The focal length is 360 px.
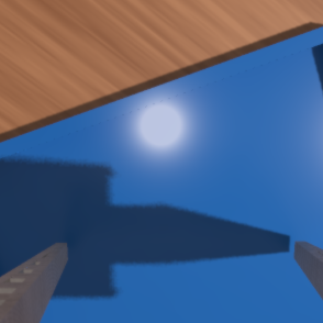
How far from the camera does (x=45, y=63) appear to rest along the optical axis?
0.467 feet

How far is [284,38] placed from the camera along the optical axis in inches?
5.59

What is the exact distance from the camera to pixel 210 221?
0.494ft

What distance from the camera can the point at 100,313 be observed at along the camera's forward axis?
0.156 meters

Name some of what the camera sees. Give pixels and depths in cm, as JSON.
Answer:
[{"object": "tray", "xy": [187, 210], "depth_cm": 15.0}]

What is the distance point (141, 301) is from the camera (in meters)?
0.156

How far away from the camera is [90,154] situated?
14.5 cm

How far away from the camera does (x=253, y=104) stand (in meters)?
0.143
